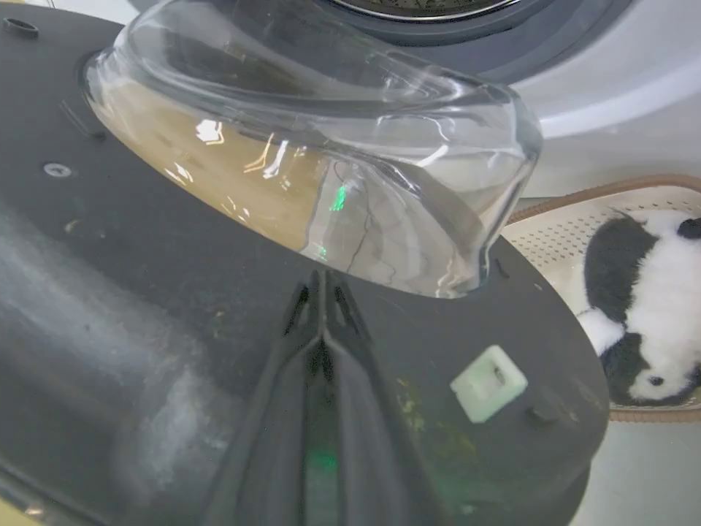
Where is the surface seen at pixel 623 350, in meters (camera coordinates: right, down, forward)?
(0.284, 0.091, 0.393)

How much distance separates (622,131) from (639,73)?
8.3 centimetres

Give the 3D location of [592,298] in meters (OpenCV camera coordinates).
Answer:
(0.266, 0.039, 0.417)

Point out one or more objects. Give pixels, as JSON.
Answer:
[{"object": "glass bowl", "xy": [317, 146]}]

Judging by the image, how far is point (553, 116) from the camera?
1.193 feet

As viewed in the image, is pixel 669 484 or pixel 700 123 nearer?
pixel 700 123

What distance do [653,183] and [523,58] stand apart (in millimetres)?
188

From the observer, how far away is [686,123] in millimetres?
318

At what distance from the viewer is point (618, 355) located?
0.40 m

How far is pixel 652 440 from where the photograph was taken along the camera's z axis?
446 mm

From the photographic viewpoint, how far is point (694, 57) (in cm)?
25.0

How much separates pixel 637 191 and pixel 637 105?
10.1cm

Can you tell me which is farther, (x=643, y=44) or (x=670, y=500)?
(x=670, y=500)

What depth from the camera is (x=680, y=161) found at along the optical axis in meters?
0.38

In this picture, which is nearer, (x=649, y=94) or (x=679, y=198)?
(x=649, y=94)

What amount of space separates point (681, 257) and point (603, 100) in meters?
0.17

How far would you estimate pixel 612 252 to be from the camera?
397 mm

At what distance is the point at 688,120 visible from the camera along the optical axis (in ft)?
1.03
